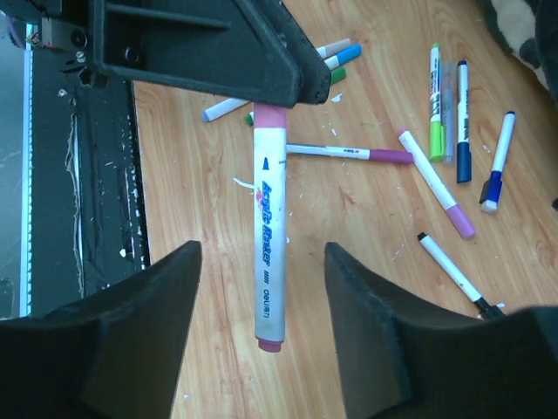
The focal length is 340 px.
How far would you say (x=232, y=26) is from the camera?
115mm

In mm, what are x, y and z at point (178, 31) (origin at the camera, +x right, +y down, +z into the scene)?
(-37, -66, 126)

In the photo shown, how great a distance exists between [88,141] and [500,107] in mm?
449

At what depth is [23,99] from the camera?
41.1 centimetres

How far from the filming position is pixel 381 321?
0.244ft

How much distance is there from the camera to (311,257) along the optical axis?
320 mm

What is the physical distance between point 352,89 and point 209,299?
0.267 m

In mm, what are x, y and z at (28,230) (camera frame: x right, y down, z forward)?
(-263, 25, 356)

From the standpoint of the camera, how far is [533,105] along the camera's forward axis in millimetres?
345

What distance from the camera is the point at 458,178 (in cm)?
32.3

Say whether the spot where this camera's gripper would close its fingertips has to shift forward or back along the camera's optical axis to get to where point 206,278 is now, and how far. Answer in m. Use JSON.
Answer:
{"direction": "forward", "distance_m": 0.175}

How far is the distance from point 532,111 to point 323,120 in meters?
0.213

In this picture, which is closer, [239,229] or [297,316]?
[297,316]

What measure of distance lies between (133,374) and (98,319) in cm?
2.4

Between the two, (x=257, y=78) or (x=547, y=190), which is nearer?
(x=257, y=78)

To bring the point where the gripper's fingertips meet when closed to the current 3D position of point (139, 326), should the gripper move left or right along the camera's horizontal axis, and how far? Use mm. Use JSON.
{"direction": "left", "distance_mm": 28}

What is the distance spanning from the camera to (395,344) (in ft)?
0.217

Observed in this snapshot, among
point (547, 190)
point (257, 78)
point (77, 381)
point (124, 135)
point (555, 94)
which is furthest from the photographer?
point (124, 135)

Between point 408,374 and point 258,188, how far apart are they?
3.29 inches

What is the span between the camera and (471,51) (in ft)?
1.223

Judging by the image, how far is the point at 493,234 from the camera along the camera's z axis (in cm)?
31.0

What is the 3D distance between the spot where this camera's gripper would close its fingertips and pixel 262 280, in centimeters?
1.7

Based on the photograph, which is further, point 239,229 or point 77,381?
point 239,229

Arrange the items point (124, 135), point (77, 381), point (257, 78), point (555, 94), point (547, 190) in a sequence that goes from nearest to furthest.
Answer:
point (77, 381)
point (257, 78)
point (555, 94)
point (547, 190)
point (124, 135)

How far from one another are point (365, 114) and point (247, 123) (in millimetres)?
128

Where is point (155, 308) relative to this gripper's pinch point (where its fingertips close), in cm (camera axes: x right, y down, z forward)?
(-2.8, 1.0, -5.2)

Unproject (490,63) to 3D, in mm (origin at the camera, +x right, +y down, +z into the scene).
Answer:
(233, -157, 365)
